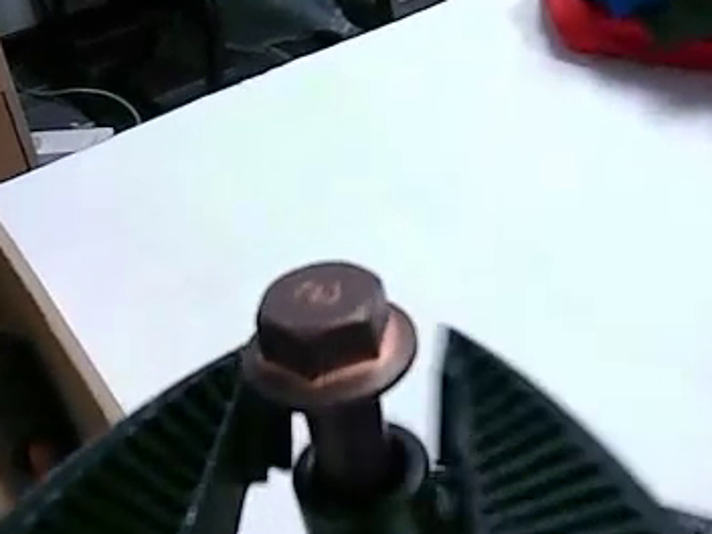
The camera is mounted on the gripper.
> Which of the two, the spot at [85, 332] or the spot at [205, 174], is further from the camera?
The spot at [205, 174].
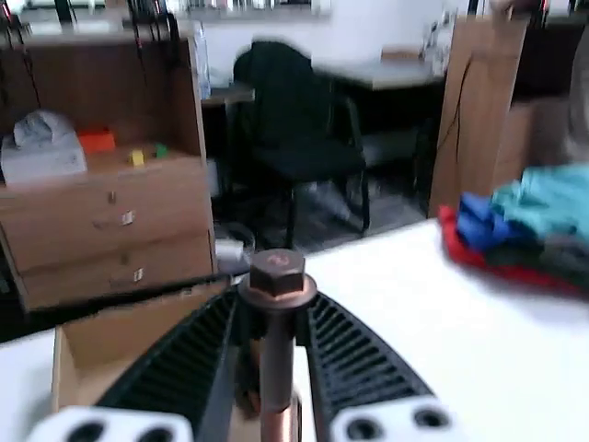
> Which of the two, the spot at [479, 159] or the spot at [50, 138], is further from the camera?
The spot at [479, 159].
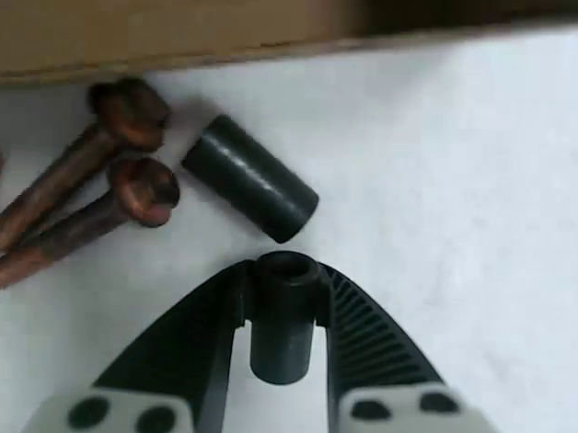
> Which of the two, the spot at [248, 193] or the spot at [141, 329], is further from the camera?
The spot at [141, 329].
